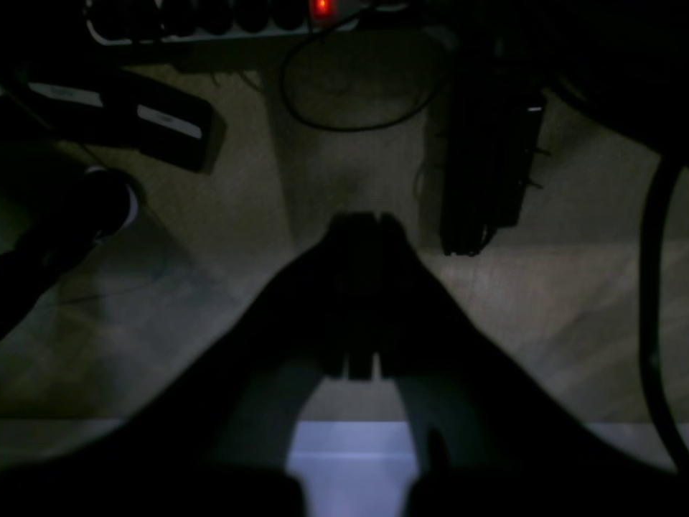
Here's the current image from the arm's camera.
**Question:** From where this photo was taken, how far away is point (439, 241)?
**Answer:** The distance between the lens and point (439, 241) is 668 mm.

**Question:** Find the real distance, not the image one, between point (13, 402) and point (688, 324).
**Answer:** As the crow flies, point (13, 402) to point (688, 324) is 1661 mm.

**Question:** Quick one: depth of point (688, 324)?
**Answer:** The distance from the camera to point (688, 324) is 775 mm.

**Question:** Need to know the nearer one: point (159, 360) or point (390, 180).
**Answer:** Point (159, 360) and point (390, 180) differ in depth, and the closer of them is point (390, 180).

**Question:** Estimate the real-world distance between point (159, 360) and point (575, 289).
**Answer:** Point (159, 360) and point (575, 289) sit about 904 mm from each other.

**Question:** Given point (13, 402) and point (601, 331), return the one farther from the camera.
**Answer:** Comparing point (13, 402) with point (601, 331), the object at greater depth is point (13, 402).

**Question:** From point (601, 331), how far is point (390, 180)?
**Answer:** The estimated distance from point (390, 180) to point (601, 331) is 576 mm.

